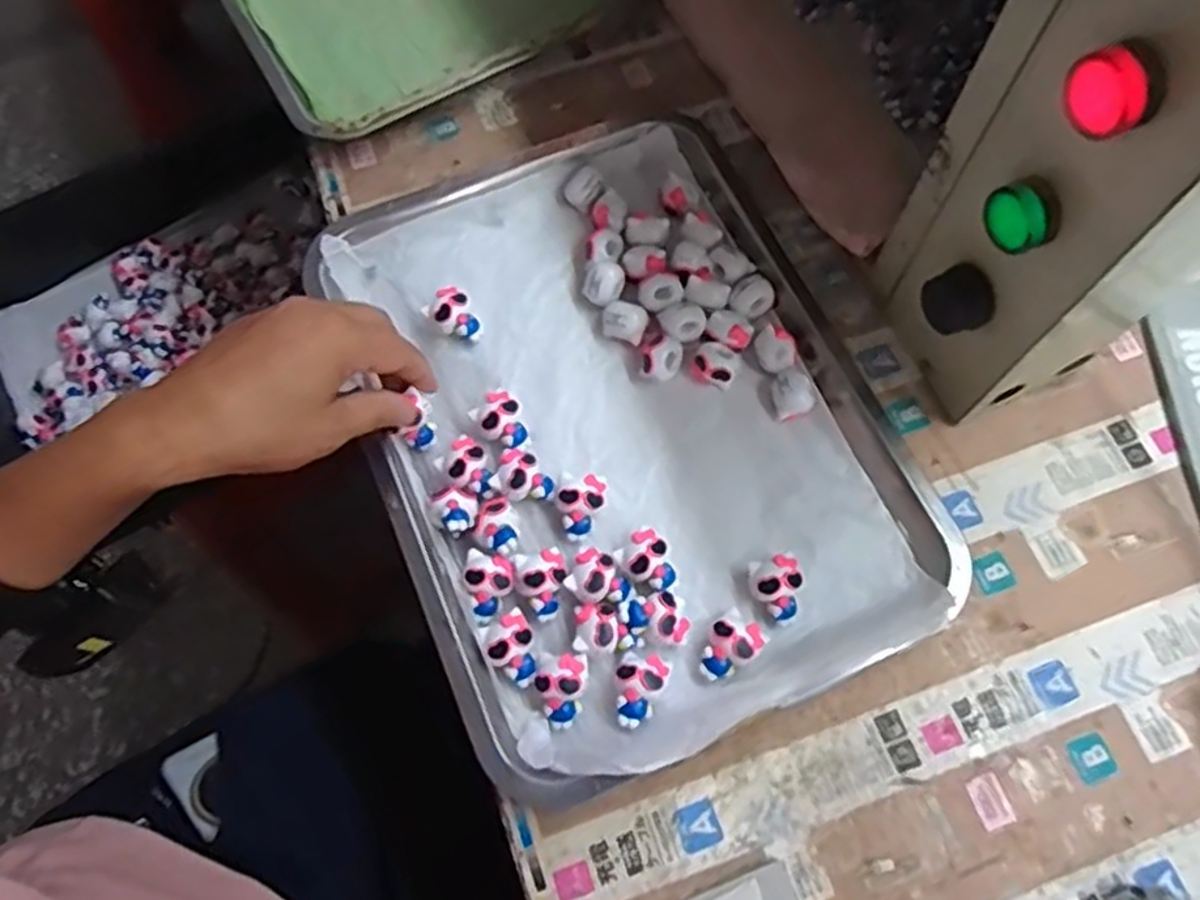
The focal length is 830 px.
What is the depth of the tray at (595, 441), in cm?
44.8
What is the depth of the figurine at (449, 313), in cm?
48.1
